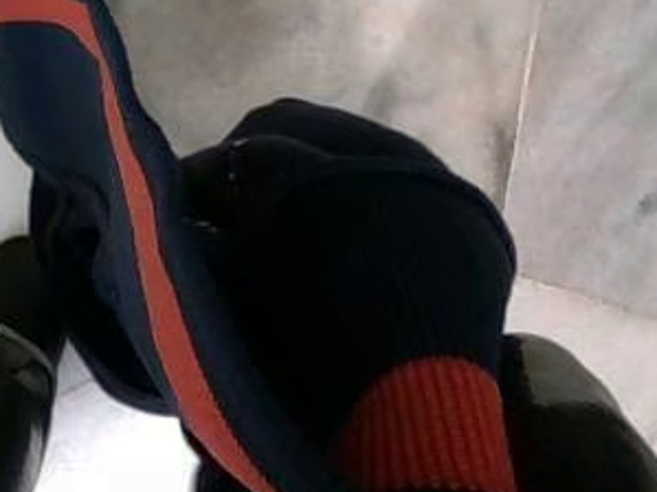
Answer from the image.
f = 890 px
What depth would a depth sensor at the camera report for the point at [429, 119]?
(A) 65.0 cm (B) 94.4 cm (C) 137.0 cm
A
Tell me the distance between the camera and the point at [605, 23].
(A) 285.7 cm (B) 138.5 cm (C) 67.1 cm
C
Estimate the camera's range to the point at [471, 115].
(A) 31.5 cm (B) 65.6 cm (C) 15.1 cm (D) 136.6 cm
B
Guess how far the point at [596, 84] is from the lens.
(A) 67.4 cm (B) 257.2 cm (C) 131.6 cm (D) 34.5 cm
A
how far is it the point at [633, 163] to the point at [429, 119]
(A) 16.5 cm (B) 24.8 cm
A
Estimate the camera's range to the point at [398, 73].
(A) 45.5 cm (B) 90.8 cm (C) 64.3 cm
C
